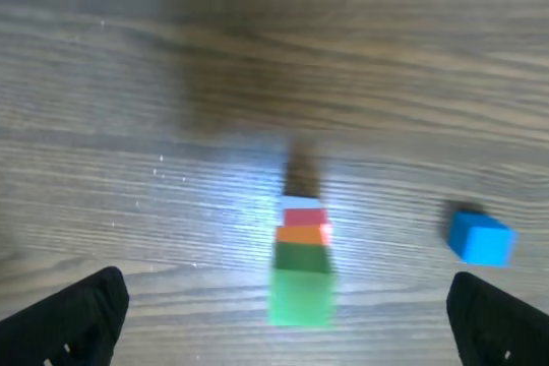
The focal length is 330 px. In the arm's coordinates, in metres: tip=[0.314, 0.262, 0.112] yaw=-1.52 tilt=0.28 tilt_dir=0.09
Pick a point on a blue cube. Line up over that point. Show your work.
Blue cube: pixel (483, 239)
Going straight down, the gripper lands at: (291, 188)
Offset right in the picture ≈ 0.124 m
Offset up in the picture ≈ -0.025 m
Picture right, in the arm's axes = (cos(yaw), sin(yaw)) = (cos(-1.52), sin(-1.52)) = (0.051, -0.999)
Picture up, in the arm's axes = (-sin(yaw), cos(yaw)) = (0.999, 0.051)
Move = offset right × picture right + offset up × picture up = 0.124 × (0.051, -0.999) + (-0.025) × (0.999, 0.051) = (-0.019, -0.125) m
Target = tip + move = (0.314, 0.262) + (-0.019, -0.125) = (0.295, 0.137) m
Length of the move = √((-0.019)² + (-0.125)²) = 0.126 m
Lined up before the move (within 0.02 m)? 0.126 ≥ 0.02, so no
